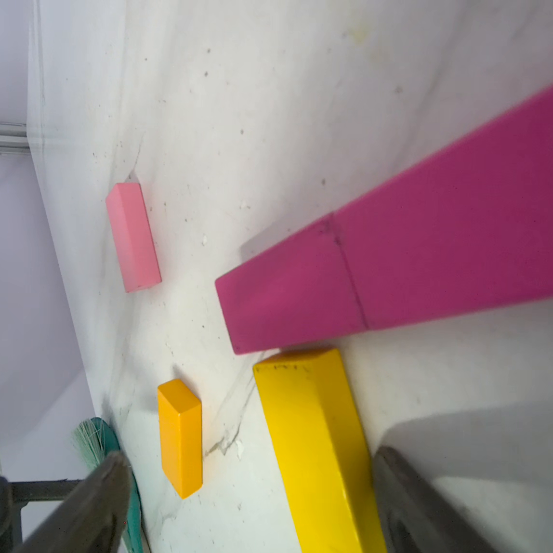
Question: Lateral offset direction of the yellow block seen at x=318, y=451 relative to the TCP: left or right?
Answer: right

